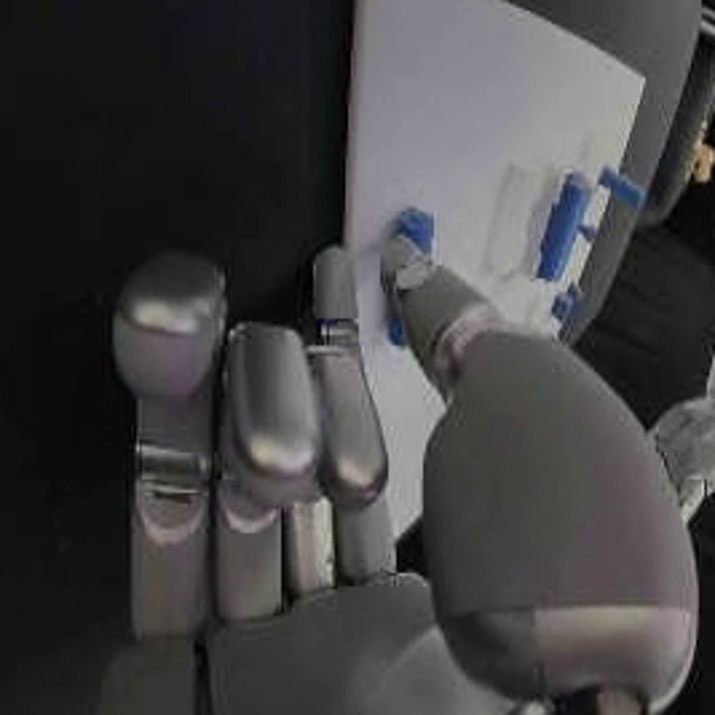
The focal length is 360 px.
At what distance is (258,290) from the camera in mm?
123

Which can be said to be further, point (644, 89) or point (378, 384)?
point (644, 89)

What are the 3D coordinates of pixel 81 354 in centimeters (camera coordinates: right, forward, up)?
(-8.2, 9.0, 0.1)

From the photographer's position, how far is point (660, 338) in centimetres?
123.6

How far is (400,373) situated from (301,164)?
0.12m

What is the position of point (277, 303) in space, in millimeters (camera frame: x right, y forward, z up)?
(-30, 131, 16)

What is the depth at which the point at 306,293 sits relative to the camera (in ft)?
0.45

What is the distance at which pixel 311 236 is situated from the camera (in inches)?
4.99

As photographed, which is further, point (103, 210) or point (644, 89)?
point (644, 89)

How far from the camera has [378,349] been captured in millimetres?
176

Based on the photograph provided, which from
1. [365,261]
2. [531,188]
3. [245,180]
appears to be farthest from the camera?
[531,188]

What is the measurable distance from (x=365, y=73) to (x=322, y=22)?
0.061 ft

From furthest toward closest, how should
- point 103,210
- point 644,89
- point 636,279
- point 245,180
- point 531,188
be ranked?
1. point 636,279
2. point 644,89
3. point 531,188
4. point 245,180
5. point 103,210

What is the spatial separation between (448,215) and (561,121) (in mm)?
109

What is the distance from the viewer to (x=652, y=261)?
5.318 feet

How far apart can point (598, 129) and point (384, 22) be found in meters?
0.24

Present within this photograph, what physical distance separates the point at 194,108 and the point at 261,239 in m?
0.04

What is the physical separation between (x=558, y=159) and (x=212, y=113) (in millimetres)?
217

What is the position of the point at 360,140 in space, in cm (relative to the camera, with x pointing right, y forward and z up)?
(0.0, 11.1, 5.8)

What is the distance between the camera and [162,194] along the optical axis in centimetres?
8.6

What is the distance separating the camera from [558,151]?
0.20m

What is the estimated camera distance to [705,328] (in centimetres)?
128.6
